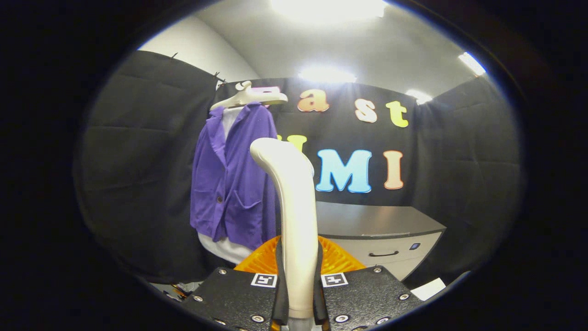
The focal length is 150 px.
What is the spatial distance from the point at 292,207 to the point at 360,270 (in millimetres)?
75

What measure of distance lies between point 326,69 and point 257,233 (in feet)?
10.40

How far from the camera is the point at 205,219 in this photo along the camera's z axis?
482 millimetres

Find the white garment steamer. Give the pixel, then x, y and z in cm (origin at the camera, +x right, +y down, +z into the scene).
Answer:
[294,215], at (-0.3, 4.0, 11.3)

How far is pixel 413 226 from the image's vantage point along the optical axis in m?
0.37

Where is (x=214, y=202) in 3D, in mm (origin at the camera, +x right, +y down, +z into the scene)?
(-295, 127, 463)

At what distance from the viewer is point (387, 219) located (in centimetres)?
46.5

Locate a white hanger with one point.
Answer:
[250,95]

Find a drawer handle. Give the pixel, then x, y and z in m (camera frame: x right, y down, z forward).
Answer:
(383,253), at (0.268, 0.297, 0.347)

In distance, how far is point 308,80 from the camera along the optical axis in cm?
102.6

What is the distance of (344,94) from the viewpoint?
986 millimetres

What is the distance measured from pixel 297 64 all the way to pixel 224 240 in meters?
3.15

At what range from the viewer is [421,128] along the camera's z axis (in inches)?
33.98

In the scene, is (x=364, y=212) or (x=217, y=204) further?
(x=364, y=212)

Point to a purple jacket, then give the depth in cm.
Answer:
[232, 184], 46.1 cm

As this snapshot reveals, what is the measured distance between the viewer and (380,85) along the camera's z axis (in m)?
2.36

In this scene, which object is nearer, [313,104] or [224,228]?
[224,228]

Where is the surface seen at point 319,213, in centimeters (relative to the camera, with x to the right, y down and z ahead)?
(7.8, 17.7, 53.5)

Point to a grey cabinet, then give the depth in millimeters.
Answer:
(386, 230), 385 millimeters

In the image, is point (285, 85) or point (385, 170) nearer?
point (385, 170)

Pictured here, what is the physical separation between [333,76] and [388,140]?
2.48 meters

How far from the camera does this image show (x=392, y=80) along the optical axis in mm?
2033
